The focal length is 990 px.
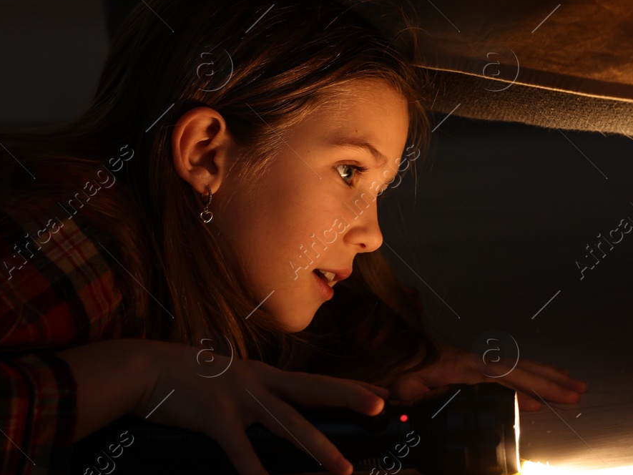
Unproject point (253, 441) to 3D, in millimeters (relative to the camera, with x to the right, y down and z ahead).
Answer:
(-46, 150, 731)

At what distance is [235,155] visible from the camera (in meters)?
0.94

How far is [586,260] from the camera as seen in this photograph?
5.13 feet

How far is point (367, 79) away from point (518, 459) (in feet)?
1.37

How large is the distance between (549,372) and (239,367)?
33cm

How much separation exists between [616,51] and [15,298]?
53 centimetres

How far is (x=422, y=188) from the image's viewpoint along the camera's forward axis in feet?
7.86

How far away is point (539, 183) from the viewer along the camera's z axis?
2.47 metres

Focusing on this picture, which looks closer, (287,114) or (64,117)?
(287,114)

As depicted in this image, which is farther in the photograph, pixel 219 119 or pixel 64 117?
pixel 64 117

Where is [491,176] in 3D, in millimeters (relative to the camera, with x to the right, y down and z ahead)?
(467, -163, 2620)

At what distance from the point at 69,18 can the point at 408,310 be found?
2.16 metres

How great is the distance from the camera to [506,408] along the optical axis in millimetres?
709

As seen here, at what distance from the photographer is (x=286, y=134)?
0.93 m

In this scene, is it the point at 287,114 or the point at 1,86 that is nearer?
the point at 287,114

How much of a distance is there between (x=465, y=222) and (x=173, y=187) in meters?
1.15

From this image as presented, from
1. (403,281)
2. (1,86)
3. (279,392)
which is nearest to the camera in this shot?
(279,392)

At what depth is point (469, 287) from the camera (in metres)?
1.40

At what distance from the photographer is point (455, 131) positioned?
2.98 m

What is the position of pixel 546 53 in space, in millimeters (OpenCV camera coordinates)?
(205, -164, 870)

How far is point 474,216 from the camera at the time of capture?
6.71 feet

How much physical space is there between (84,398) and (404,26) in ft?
1.48

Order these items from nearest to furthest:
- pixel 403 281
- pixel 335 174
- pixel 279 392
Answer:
1. pixel 279 392
2. pixel 335 174
3. pixel 403 281
